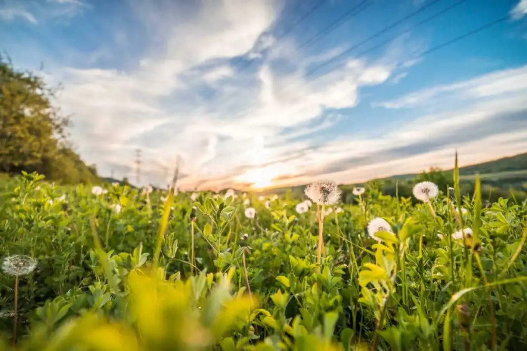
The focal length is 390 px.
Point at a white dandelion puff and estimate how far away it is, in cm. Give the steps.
Pixel: (323, 192)
Edge pixels: (304, 191), (340, 194)
Apparent size = √((340 - 304)² + (194 - 191)²) = 36 px
True size ≈ 4.3 cm
Depth = focal length · true size / apparent size = 390 · 4.3 / 36 = 46.6 cm
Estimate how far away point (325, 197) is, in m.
0.462
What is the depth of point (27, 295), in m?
0.440
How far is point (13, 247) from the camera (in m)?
0.498
